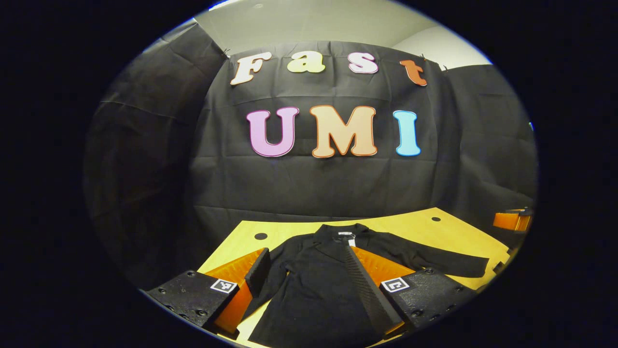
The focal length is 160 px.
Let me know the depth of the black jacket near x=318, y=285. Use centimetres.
~28.0 cm
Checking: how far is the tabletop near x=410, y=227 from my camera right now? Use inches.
~20.5 in
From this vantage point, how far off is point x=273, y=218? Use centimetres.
~80.5 cm
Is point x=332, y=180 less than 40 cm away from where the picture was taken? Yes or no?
No
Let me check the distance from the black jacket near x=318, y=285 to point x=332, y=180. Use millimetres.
~563 mm
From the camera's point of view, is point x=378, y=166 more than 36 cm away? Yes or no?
Yes
